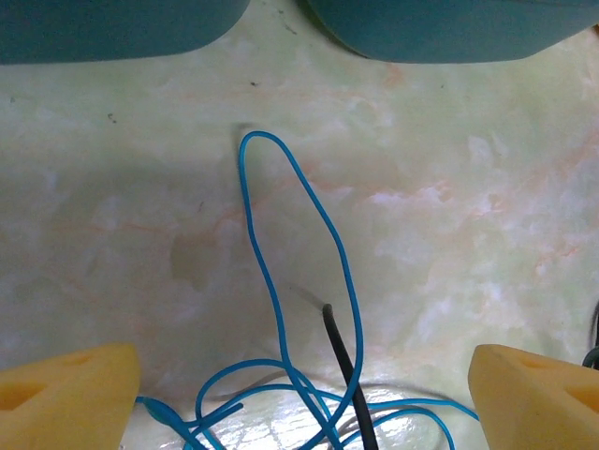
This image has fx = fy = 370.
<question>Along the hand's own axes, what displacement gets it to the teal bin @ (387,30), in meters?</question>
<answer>right: 0.029 m, up: 0.069 m and forward: 0.078 m</answer>
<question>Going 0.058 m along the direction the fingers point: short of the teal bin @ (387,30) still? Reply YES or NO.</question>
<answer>YES</answer>
